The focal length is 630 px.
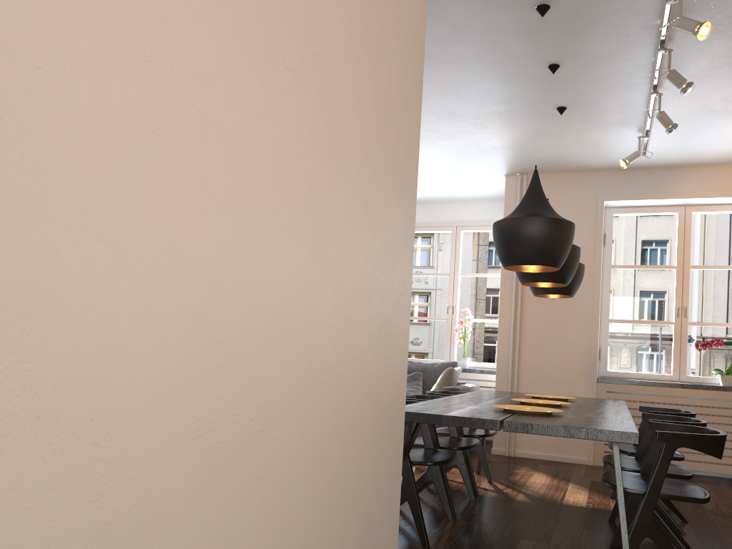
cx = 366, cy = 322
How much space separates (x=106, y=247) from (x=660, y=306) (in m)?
56.9

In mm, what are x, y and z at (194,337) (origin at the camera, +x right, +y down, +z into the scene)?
(-171, 15, 633)

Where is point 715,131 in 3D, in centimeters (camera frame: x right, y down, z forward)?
(271, -147, 489)

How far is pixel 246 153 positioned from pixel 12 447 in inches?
15.8

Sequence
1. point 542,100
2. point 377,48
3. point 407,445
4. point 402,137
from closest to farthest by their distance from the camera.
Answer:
1. point 377,48
2. point 402,137
3. point 407,445
4. point 542,100

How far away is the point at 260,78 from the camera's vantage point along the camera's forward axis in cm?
73

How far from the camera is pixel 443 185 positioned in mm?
6889

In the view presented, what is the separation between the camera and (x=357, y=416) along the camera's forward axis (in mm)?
1055

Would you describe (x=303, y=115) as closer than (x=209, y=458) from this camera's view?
No

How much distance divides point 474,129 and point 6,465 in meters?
5.12

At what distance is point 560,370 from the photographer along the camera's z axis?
6052 mm

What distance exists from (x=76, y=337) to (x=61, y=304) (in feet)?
0.10

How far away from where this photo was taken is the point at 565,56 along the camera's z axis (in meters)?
3.83

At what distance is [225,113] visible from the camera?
668mm

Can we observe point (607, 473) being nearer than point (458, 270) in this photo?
Yes

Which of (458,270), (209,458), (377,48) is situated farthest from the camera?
(458,270)

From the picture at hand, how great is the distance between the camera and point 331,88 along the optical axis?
0.91 metres

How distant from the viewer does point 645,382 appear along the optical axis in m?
5.77

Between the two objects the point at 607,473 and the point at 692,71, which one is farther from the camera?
the point at 692,71

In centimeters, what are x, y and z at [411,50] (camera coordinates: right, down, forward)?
(9, -54, 125)

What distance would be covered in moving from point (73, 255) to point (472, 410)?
278 centimetres

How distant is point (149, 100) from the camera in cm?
56

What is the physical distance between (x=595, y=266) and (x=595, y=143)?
1217 mm
